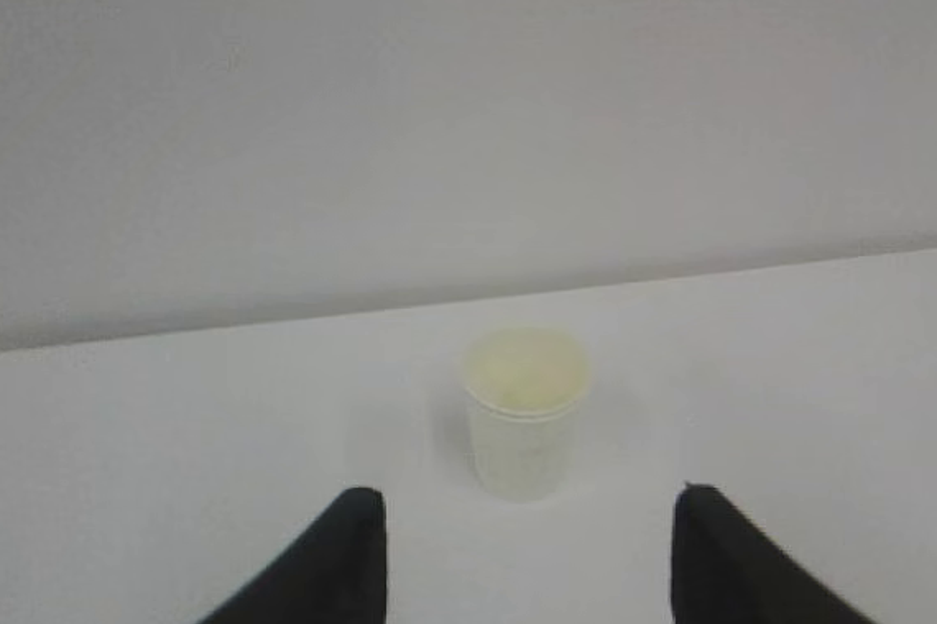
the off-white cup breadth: 56mm
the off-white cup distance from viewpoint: 475mm
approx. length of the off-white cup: 100mm
